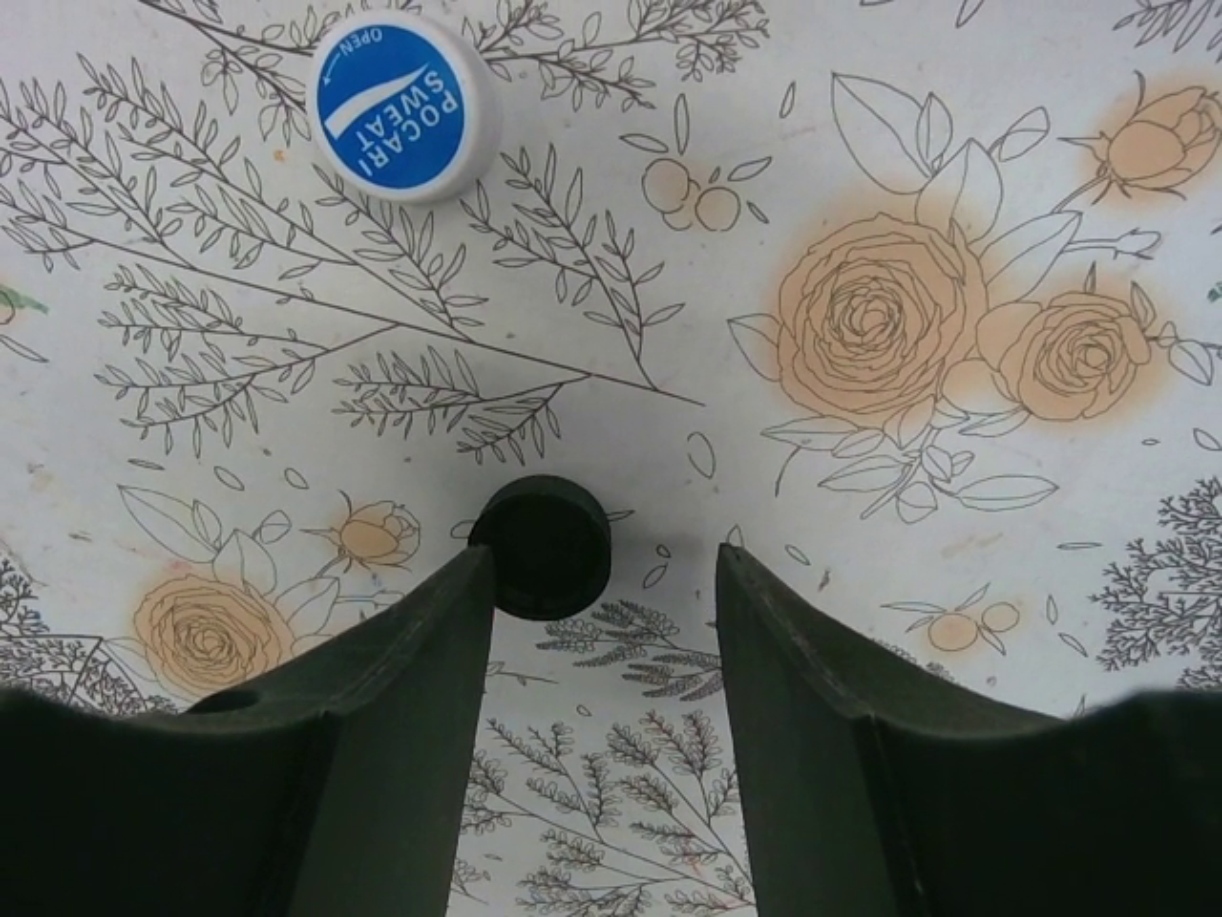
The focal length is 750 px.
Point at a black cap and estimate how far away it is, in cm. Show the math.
Position in the image: (545, 526)
Edge pixels: (515, 481), (576, 611)
Size in the image = √((576 − 515)² + (611 − 481)²) = 144 px
Real size ≈ 3.1 cm
Depth = focal length × real size ÷ size in the image = 750 × 3.1 ÷ 144 = 16.1 cm
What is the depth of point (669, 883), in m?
0.21
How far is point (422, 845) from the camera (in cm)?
9.4
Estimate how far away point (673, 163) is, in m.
0.14
